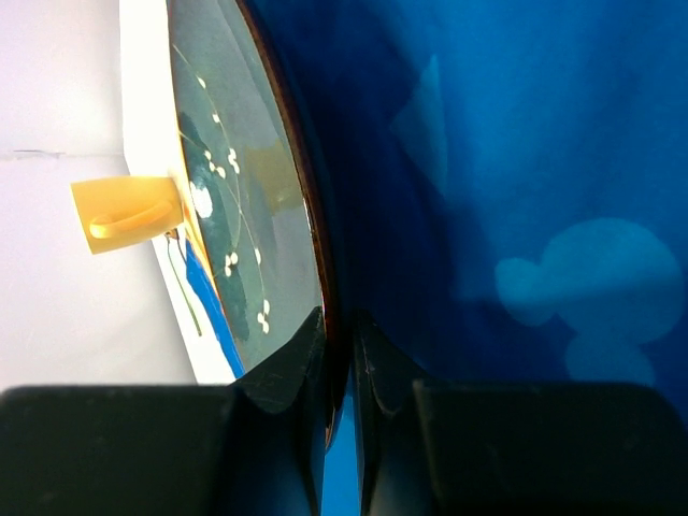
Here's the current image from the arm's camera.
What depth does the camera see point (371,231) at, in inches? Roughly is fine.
About 6 inches

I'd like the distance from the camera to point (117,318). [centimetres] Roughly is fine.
About 85 centimetres

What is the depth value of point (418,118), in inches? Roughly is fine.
About 4 inches

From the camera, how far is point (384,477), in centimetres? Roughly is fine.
About 6 centimetres

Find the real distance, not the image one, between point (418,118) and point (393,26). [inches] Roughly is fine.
About 1 inch

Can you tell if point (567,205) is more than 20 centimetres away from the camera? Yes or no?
No

